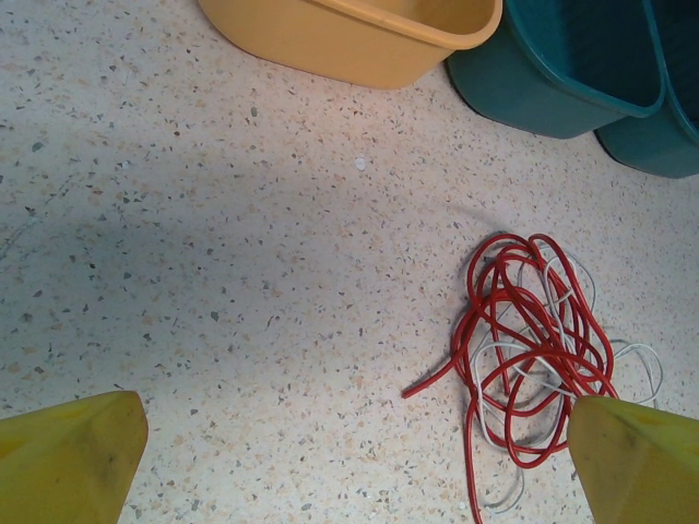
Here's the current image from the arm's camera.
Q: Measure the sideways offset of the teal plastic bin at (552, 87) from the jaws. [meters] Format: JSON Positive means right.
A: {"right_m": 0.115}
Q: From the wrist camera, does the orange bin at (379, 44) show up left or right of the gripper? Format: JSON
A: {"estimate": "right"}
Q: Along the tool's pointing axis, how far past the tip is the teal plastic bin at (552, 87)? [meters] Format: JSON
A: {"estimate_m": 0.204}
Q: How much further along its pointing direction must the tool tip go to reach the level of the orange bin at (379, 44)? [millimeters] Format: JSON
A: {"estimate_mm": 160}
